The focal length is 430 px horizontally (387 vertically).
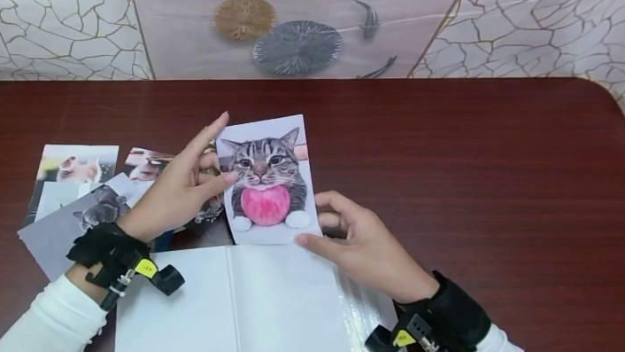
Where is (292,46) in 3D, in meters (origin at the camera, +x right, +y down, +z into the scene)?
(-0.028, -0.199, 0.596)

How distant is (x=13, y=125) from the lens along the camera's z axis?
1.810ft

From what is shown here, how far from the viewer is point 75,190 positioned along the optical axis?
513 millimetres

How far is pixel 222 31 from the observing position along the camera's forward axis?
55.2 cm

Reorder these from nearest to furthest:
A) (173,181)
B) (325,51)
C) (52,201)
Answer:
1. (173,181)
2. (52,201)
3. (325,51)

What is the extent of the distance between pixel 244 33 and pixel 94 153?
27.3 centimetres

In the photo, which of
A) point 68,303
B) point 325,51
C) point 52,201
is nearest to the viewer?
point 68,303

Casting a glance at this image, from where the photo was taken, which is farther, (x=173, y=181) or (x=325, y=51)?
(x=325, y=51)

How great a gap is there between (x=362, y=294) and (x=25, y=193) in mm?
438

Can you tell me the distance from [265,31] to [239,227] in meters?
0.288

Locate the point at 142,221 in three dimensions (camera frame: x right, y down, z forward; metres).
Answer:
(-0.172, 0.052, 0.415)

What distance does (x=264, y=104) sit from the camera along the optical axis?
644 mm

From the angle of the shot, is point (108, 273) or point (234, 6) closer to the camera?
point (108, 273)

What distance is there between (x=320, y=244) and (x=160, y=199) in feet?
0.565

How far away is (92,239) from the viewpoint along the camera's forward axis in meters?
0.389

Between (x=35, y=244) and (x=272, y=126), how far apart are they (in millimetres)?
324

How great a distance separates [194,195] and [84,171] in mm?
202

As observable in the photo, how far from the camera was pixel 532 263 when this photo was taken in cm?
55.9

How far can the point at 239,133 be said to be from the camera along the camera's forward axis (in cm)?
47.8

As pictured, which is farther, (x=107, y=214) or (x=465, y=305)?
(x=107, y=214)

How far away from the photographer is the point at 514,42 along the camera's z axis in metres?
0.640

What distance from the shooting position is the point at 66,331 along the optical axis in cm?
36.0

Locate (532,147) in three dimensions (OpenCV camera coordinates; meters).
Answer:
(0.299, -0.044, 0.662)
